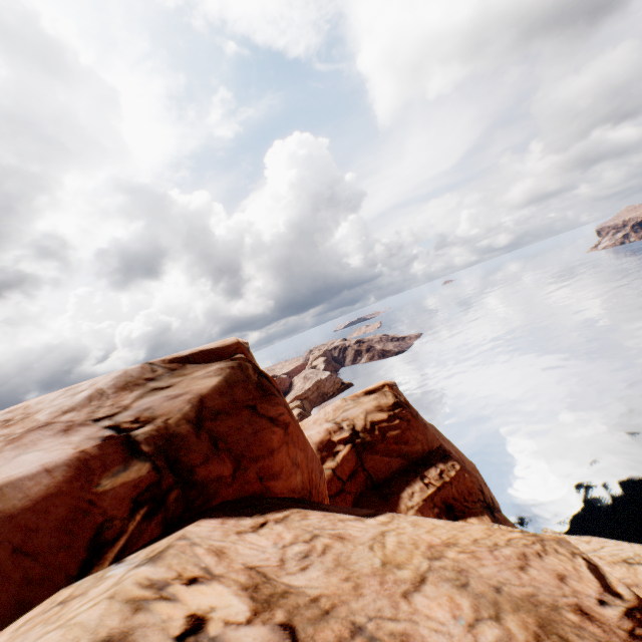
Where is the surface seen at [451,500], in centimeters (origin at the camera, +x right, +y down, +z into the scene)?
(808, 1105, 1981)

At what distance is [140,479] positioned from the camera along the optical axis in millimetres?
6094

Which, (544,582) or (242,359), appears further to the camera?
(242,359)

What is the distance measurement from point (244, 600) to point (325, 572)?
4.53 feet

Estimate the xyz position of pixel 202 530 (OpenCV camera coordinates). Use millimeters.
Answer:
(-2067, 3637, 5582)

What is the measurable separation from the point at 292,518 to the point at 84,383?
7.01 meters

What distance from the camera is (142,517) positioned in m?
5.57

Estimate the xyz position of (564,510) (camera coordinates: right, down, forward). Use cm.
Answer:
(2453, 1907, 3238)

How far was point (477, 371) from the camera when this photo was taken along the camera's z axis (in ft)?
249

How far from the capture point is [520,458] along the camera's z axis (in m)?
41.9

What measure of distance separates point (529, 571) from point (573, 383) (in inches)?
2481

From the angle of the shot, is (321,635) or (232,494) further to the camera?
(232,494)

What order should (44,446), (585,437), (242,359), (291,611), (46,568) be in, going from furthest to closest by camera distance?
(585,437), (242,359), (44,446), (46,568), (291,611)

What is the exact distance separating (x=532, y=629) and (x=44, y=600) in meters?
6.54

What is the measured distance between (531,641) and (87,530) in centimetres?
655

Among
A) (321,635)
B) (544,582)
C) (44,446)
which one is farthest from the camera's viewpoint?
(44,446)

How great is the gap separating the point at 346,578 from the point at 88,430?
20.1 ft

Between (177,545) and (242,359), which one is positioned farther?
(242,359)

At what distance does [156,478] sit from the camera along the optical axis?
6.24 meters

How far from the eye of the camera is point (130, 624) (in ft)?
11.1

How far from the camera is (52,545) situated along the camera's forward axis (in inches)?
187

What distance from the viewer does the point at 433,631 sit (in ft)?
13.5

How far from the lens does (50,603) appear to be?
4.02m
